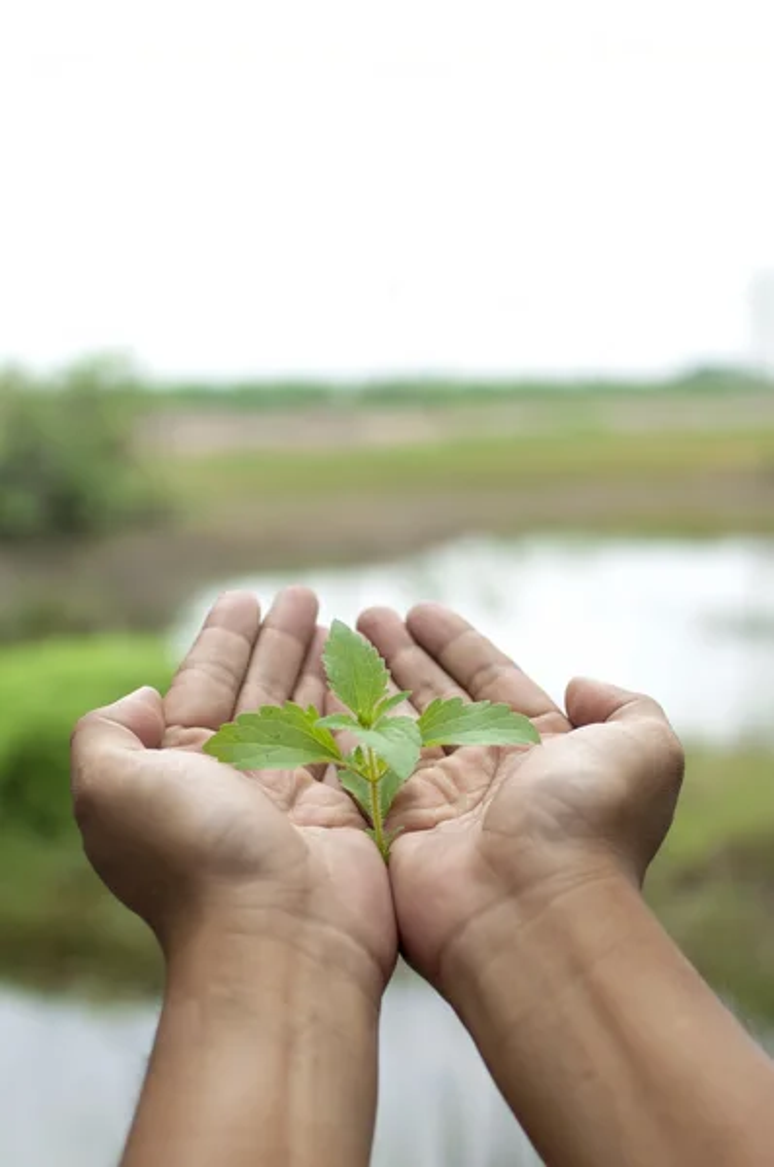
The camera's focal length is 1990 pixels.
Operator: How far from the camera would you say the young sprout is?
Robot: About 24.5 inches
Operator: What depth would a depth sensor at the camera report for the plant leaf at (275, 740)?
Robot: About 24.0 inches
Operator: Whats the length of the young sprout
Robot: About 4.0 inches
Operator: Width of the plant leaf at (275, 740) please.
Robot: About 0.7 inches
